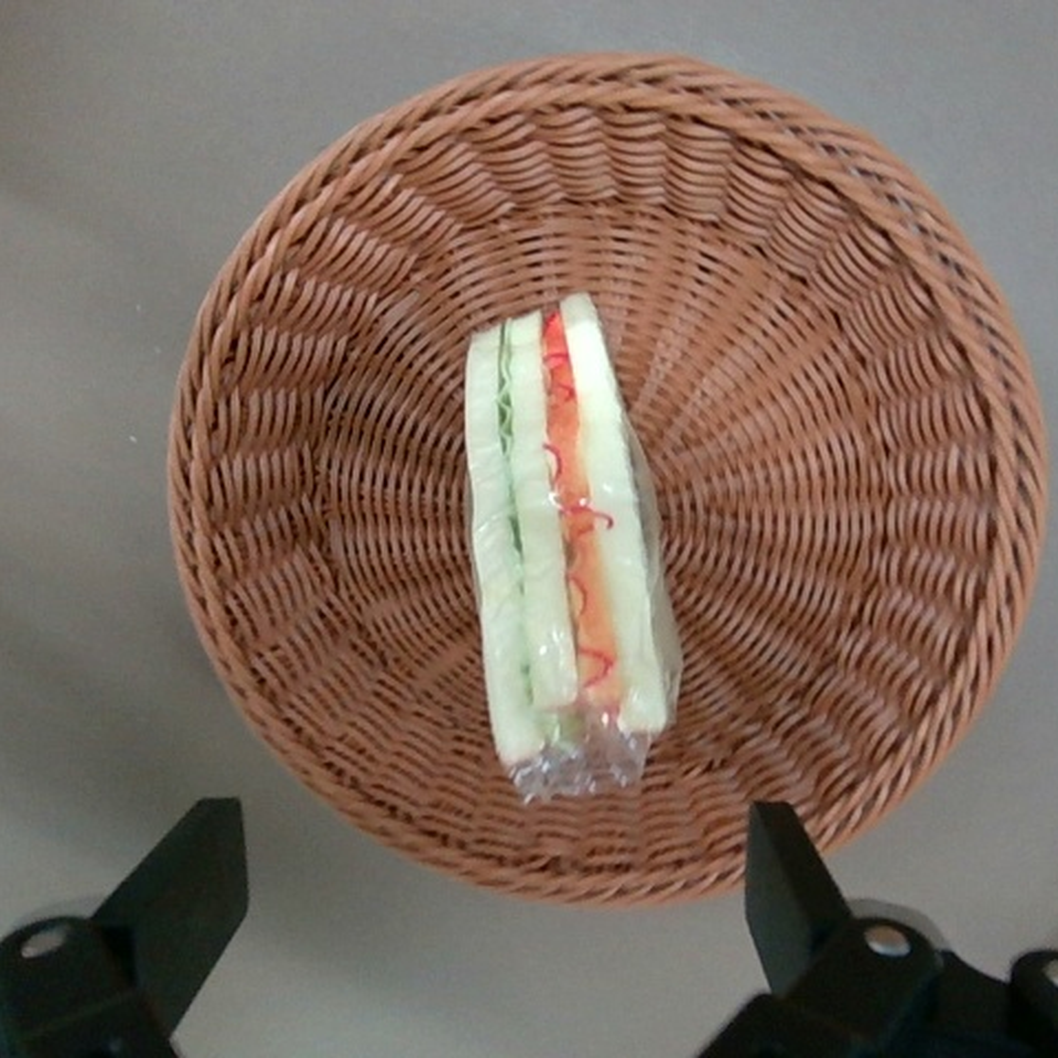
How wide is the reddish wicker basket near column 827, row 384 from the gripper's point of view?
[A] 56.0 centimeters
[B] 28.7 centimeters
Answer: [B] 28.7 centimeters
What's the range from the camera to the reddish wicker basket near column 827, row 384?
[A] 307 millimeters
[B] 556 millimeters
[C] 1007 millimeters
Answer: [A] 307 millimeters
